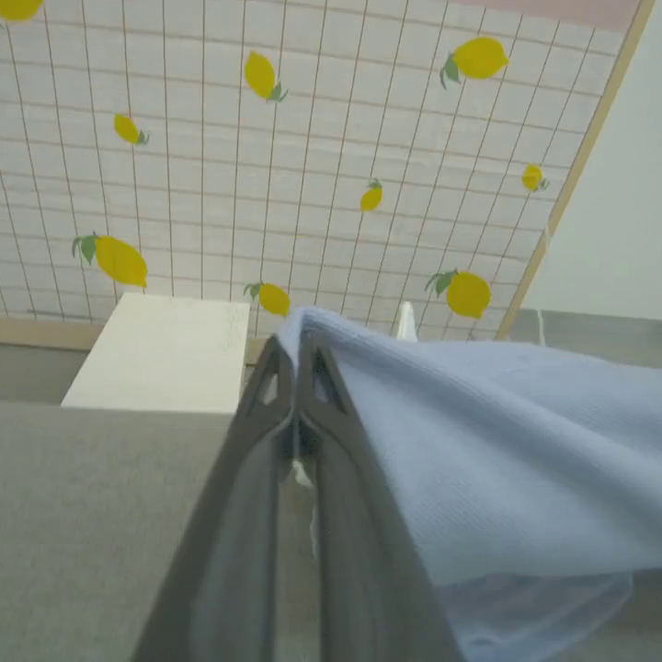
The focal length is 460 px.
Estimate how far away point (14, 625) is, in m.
0.17
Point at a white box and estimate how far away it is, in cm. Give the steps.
Pixel: (161, 354)
Edge pixels: (92, 348), (244, 362)
Span in pixels = √((244 - 92)² + (362 - 348)²) = 153 px
True span ≈ 21.0 cm
Distance = focal length × true span / span in pixels = 460 × 21.0 / 153 = 63.1 cm
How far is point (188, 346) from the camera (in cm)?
64.4
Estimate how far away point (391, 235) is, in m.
0.67
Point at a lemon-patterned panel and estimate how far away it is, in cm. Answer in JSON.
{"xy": [244, 138], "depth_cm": 59.4}
